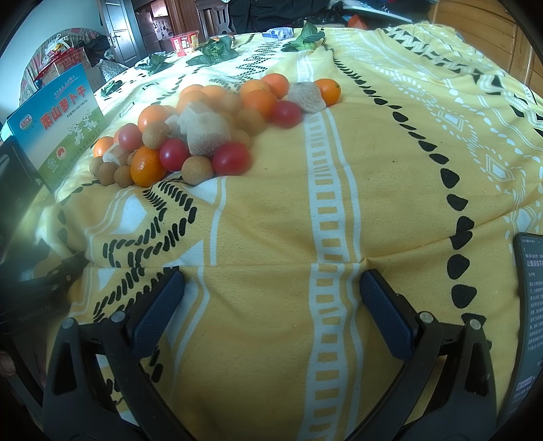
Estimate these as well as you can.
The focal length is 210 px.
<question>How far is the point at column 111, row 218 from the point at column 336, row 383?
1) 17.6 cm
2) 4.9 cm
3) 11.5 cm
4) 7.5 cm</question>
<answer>1) 17.6 cm</answer>
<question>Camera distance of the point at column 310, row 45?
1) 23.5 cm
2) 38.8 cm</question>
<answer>2) 38.8 cm</answer>
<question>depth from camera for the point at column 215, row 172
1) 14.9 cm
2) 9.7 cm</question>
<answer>1) 14.9 cm</answer>
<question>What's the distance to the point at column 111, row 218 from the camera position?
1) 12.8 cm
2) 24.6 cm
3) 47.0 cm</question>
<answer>1) 12.8 cm</answer>
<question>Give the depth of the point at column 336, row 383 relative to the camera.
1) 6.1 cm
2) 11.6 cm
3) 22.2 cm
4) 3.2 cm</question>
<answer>1) 6.1 cm</answer>
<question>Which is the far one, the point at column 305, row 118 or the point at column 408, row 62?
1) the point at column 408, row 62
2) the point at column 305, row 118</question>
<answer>1) the point at column 408, row 62</answer>
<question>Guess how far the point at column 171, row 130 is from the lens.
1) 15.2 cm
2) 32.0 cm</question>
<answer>1) 15.2 cm</answer>
